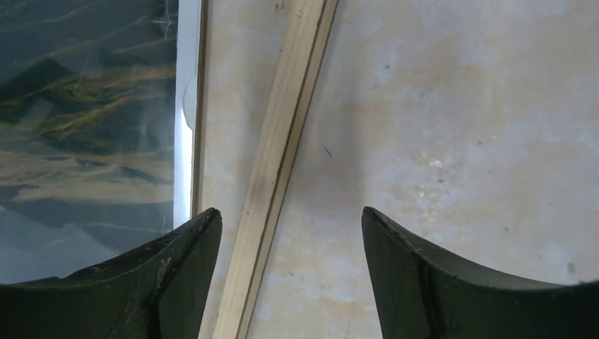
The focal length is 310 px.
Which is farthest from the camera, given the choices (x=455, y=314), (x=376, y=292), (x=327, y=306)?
(x=327, y=306)

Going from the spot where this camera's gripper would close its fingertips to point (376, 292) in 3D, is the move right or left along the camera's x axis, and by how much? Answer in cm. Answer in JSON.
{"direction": "right", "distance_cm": 3.6}

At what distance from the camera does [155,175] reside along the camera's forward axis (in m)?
0.192

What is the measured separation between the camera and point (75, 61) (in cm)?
18.0

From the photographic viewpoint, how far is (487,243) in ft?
0.589

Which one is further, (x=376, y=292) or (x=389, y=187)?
(x=389, y=187)

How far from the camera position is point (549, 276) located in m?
0.180

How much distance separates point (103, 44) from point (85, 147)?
0.213ft

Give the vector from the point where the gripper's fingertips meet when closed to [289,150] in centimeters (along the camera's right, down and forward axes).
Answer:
(-0.2, -3.3, 3.2)

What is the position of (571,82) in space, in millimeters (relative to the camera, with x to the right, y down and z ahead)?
(139, -45, 155)

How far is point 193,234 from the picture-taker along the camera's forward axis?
4.28 inches

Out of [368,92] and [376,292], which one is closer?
[376,292]

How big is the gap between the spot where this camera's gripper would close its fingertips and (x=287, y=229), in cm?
4.7

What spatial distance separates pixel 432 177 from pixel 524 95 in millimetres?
62

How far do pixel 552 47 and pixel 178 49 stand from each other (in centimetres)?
19.7

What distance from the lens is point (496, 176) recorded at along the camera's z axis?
6.70 inches

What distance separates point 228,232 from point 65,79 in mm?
137

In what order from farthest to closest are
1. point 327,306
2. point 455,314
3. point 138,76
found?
point 327,306 > point 138,76 > point 455,314

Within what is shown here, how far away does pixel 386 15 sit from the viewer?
0.518ft

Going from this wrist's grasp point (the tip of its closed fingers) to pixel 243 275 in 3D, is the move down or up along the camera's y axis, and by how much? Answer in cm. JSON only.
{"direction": "down", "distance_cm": 4.9}

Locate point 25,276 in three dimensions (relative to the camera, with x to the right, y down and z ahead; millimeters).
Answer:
(-204, 78, 224)

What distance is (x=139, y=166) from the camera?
0.191 metres

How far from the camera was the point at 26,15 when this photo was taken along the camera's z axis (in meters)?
0.177

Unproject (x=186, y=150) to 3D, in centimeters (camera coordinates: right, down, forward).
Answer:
(-6.9, -1.3, 18.5)

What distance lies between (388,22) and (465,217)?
11.9 centimetres

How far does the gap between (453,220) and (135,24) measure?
0.706 feet

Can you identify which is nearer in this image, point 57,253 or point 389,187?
point 389,187
